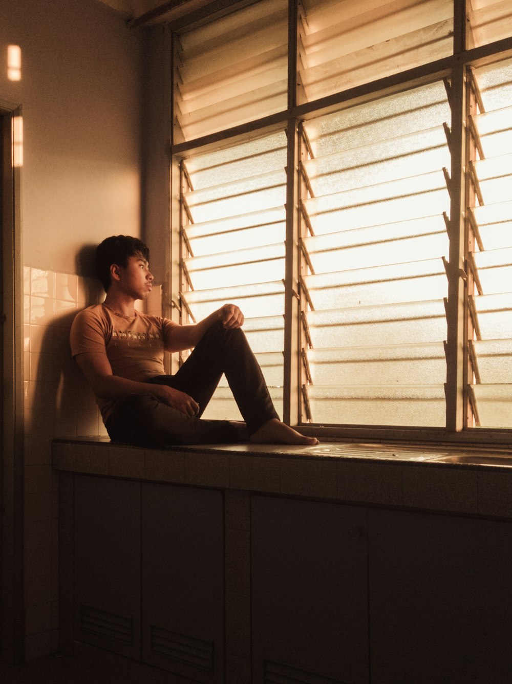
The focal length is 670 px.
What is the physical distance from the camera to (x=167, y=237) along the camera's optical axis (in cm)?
368

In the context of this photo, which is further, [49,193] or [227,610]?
[49,193]

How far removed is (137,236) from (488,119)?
193 centimetres

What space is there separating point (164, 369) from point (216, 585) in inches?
58.3

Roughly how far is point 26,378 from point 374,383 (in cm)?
155

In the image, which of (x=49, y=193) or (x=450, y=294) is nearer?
(x=450, y=294)

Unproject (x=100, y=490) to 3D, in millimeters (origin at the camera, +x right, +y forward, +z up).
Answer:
(-679, 2910, -648)

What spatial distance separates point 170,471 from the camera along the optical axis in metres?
2.59

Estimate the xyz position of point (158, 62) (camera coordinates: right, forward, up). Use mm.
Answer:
(-551, 3795, 1587)

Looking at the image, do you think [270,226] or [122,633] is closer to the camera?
[122,633]

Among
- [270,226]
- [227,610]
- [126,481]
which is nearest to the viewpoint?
[227,610]

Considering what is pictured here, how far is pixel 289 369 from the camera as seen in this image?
3.11 m

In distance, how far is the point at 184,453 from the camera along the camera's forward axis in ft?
8.37

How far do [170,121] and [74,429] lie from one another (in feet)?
5.83

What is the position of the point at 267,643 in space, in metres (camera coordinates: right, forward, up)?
(0.04, 2.22, -1.00)

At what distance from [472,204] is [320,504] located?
1.38 metres

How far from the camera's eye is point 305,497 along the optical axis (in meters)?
2.17

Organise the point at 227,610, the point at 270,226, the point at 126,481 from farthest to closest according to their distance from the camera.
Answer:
1. the point at 270,226
2. the point at 126,481
3. the point at 227,610

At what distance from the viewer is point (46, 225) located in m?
3.18

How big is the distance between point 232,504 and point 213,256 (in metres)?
1.54

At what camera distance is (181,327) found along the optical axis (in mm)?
3375

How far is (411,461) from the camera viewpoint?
1.92m

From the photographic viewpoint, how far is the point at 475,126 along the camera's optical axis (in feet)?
8.83
